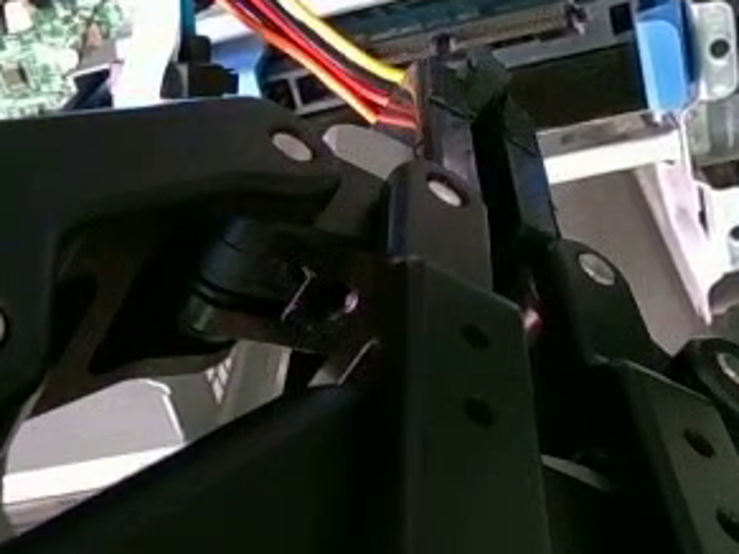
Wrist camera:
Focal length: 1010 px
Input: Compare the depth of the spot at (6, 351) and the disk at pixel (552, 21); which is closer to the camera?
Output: the spot at (6, 351)
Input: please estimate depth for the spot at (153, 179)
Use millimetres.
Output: 97 mm
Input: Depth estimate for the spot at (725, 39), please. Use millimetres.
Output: 166 mm
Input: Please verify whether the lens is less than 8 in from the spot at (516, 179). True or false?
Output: true
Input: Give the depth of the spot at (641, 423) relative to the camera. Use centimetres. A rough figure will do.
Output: 10 cm
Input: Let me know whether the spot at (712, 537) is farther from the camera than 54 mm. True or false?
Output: true
